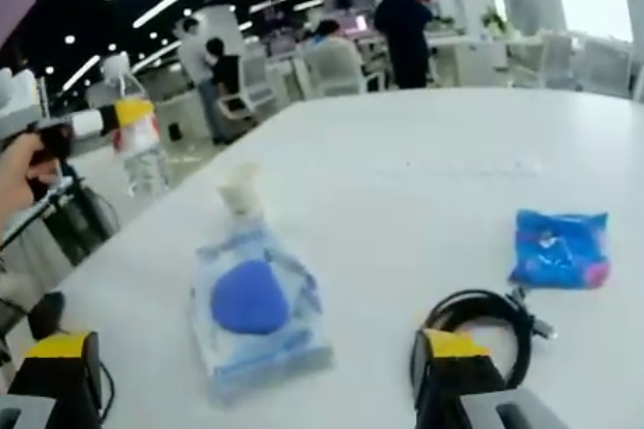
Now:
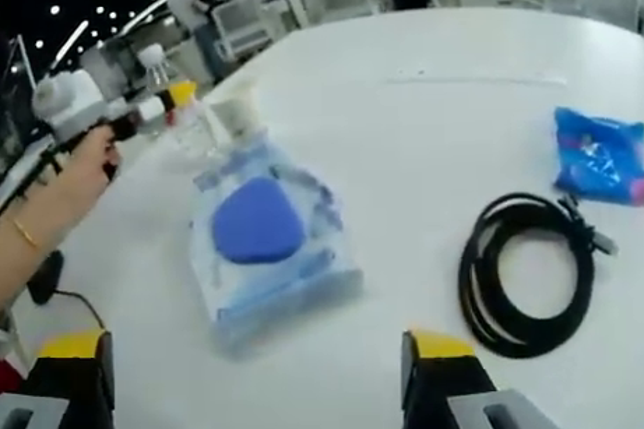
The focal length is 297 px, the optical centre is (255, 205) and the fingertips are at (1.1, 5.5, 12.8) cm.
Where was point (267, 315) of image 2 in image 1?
[255, 379]
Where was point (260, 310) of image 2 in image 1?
[249, 374]
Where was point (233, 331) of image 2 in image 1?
[226, 390]
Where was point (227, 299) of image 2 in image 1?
[222, 360]
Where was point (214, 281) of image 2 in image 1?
[212, 345]
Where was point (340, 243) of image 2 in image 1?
[318, 325]
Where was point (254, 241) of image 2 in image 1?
[247, 315]
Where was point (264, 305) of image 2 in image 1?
[253, 370]
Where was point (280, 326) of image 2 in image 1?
[264, 386]
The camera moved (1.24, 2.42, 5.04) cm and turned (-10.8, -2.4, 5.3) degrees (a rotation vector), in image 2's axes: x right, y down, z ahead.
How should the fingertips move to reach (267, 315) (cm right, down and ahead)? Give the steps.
Same point in image 1: (255, 379)
Lens distortion: too large to triangulate
Depth by eye ≈ 17.9 cm
Right of the camera ≈ 0.7 cm
Down from the camera ≈ 6.9 cm
Offset = (right, down, depth) − fingertips = (0.7, 6.9, 17.9) − (1.1, 5.5, 12.8) = (-0.4, 1.4, 5.1) cm
Between the fingers? no
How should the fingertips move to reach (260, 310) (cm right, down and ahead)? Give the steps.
Same point in image 1: (249, 374)
Lens distortion: too large to triangulate
Depth by eye ≈ 17.8 cm
Right of the camera ≈ 0.3 cm
Down from the camera ≈ 6.6 cm
Offset = (right, down, depth) − fingertips = (0.3, 6.6, 17.8) − (1.1, 5.5, 12.8) = (-0.8, 1.1, 5.0) cm
Between the fingers? no
